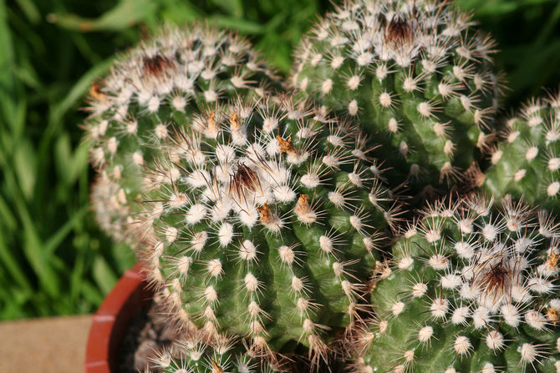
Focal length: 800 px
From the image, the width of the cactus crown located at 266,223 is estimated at seven centimetres.
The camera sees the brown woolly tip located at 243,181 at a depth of twenty-two centimetres.
